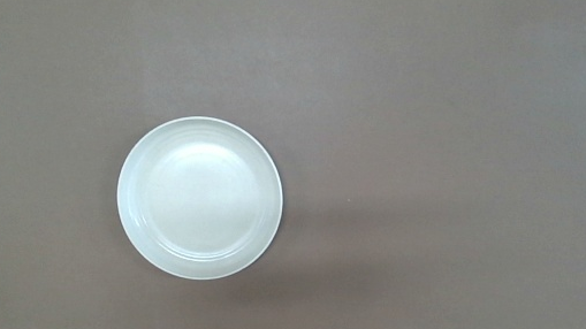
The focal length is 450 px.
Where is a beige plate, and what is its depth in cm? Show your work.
Location: (200, 198)
Edges: (116, 198), (282, 198)
Size in the image = 282 - 116 = 166 px
Physical size: about 19.9 cm
Depth = focal length * physical size / size in the image = 450 * 19.9 / 166 = 53.9 cm
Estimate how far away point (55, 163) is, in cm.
55.2
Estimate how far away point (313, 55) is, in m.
0.524
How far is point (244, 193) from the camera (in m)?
0.550
